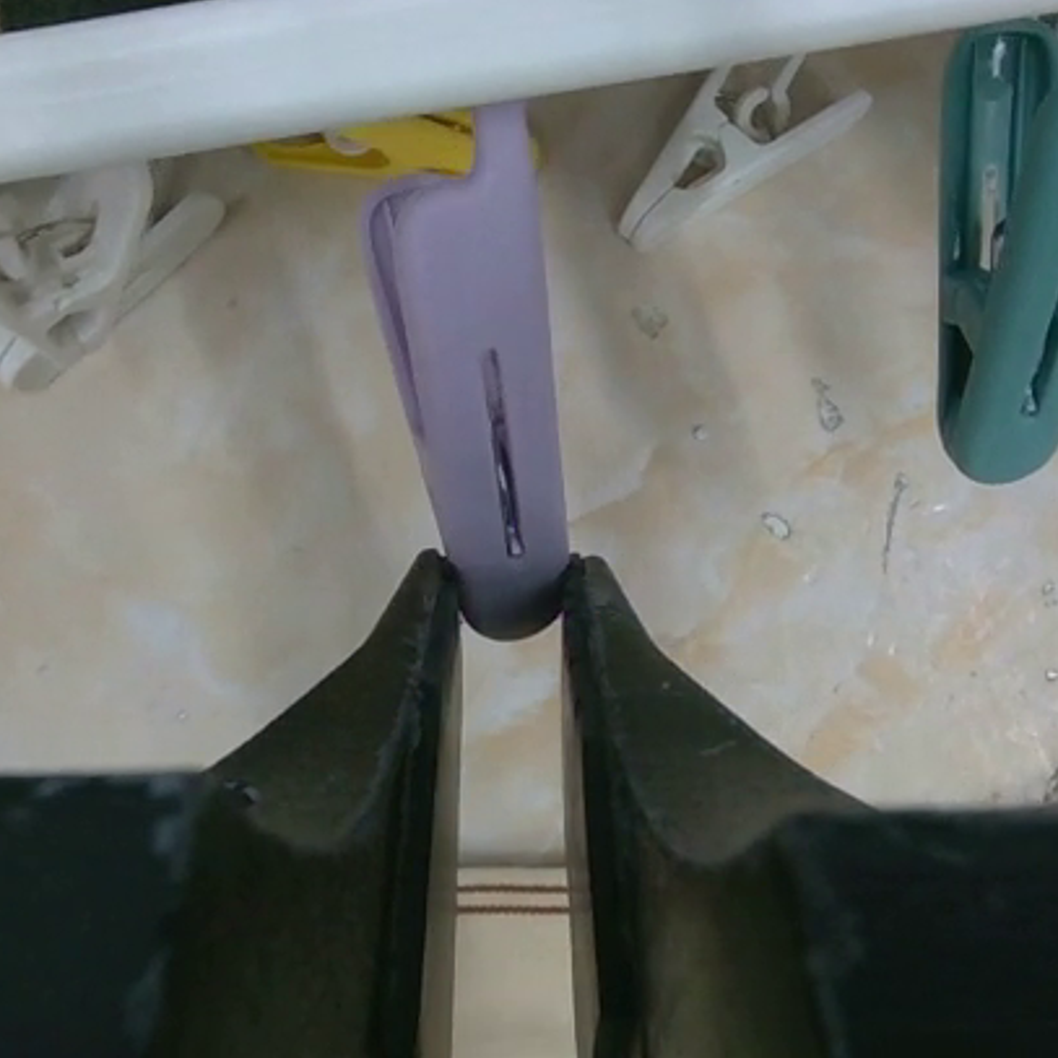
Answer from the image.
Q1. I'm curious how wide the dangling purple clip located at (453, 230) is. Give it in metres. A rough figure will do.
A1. That'd be about 0.02 metres.

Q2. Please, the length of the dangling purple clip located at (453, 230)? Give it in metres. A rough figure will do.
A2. Roughly 0.06 metres at its longest.

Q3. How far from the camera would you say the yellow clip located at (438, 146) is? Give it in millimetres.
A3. 124 millimetres, roughly.

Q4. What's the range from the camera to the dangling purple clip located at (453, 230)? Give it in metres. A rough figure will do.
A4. Close to 0.12 metres.

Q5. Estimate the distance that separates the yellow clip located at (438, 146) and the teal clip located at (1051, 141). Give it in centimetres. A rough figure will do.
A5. About 6 centimetres.

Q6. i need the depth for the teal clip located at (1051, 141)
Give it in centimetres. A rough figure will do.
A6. 12 centimetres.

